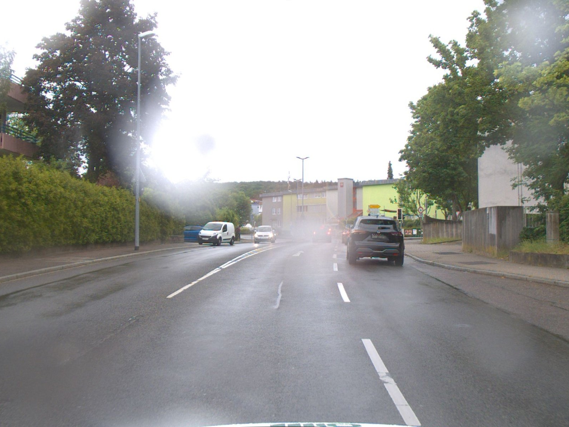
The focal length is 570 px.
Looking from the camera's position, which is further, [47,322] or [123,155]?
[123,155]

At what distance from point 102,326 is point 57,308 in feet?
6.97

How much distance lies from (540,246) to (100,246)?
66.2 feet

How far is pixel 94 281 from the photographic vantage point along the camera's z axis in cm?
1382

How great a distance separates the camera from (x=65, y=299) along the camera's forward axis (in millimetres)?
10630

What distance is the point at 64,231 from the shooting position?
78.6 feet

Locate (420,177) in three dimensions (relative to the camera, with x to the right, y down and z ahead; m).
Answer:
(11.14, -2.81, 46.85)

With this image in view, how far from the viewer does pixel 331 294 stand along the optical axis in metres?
11.3

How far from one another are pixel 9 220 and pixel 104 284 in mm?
8309

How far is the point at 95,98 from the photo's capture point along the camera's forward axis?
31.3 metres

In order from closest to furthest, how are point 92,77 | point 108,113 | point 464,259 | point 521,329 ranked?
1. point 521,329
2. point 464,259
3. point 92,77
4. point 108,113

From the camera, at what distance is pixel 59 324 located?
828 cm

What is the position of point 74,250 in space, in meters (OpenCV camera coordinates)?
(-9.34, 1.58, 25.54)

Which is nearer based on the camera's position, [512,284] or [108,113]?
[512,284]

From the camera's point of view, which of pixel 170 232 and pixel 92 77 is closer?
pixel 92 77

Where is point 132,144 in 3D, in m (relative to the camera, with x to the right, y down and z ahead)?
(-8.85, -3.82, 33.36)

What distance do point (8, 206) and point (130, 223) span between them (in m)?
12.2

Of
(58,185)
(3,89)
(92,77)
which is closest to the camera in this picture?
(3,89)

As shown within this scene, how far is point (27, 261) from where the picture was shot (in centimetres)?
1940

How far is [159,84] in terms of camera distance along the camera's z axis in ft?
115

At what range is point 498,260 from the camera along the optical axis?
1894cm

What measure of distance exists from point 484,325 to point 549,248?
10.0 m

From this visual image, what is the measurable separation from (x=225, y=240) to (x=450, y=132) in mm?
22464
